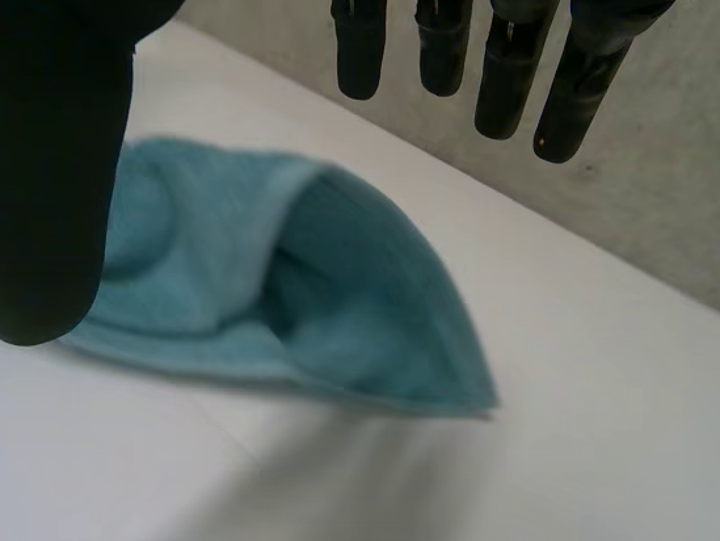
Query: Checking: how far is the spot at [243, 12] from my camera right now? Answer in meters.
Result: 0.843 meters.
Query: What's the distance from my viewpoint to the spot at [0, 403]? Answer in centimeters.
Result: 22.6 centimeters.
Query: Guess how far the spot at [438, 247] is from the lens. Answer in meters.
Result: 0.501 meters.
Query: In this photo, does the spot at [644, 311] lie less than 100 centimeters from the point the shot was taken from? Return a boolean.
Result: True
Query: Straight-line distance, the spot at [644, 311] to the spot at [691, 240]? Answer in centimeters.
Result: 13.0 centimeters.
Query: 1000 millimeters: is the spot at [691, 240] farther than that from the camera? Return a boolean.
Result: False
